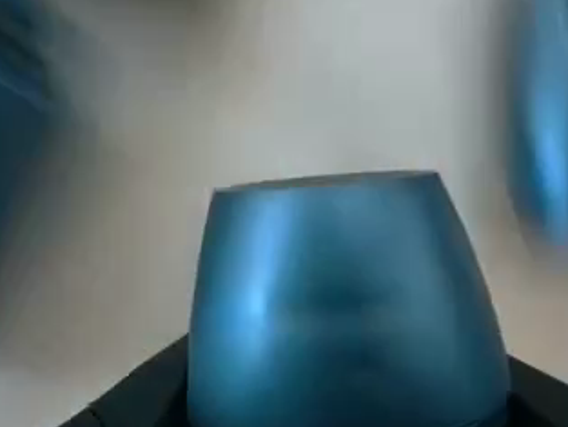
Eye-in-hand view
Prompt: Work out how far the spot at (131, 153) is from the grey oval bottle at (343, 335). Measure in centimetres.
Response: 14.4cm.

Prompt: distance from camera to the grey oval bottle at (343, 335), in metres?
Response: 0.068m.

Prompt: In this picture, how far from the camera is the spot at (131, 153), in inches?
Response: 7.7in.

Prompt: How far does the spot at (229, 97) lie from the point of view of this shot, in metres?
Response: 0.201m.

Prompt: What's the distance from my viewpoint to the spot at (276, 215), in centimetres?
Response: 7.4cm.

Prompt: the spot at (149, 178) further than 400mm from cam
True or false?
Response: False.

